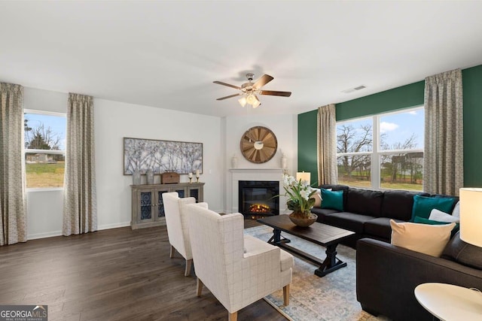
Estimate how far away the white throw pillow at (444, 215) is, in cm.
255.5
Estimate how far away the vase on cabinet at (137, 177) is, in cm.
460.2
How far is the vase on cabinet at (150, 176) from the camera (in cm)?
471.1
